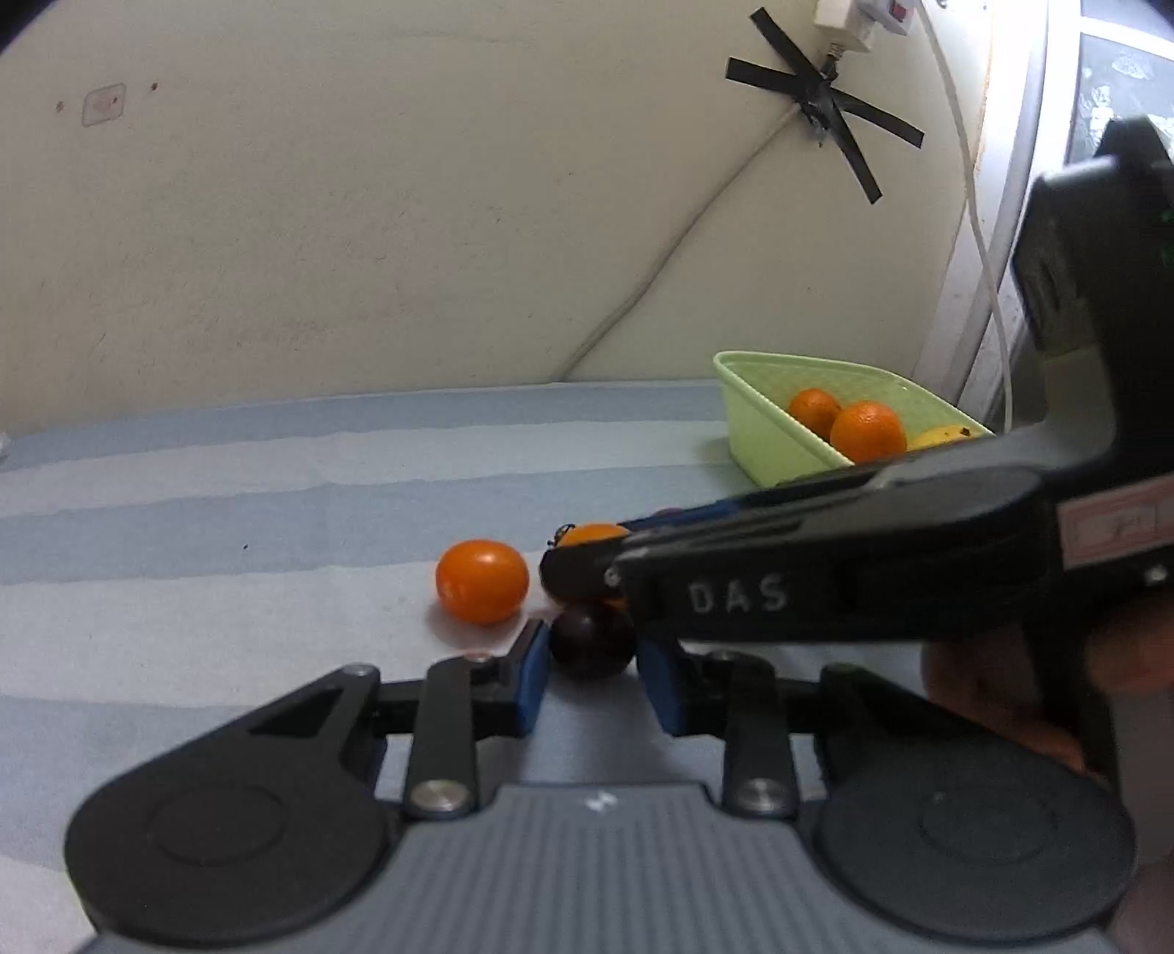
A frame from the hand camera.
dist the light green basket located at (x=772, y=445) to the small red tomato located at (x=483, y=577)?
Options: 6 inches | 45 inches | 23 inches | 12 inches
6 inches
Which one is more in the foreground, the small red tomato located at (x=483, y=577) or the light green basket?
Options: the light green basket | the small red tomato
the small red tomato
